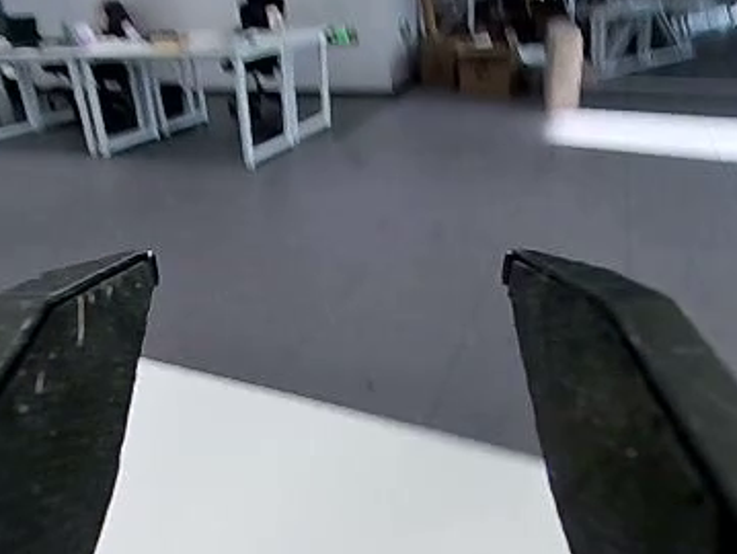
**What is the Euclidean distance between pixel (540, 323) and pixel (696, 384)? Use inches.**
1.1

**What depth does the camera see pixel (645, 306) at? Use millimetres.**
74

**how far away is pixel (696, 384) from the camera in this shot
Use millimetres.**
64

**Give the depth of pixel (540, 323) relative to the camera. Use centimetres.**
9.2

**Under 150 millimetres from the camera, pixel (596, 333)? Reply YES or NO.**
YES

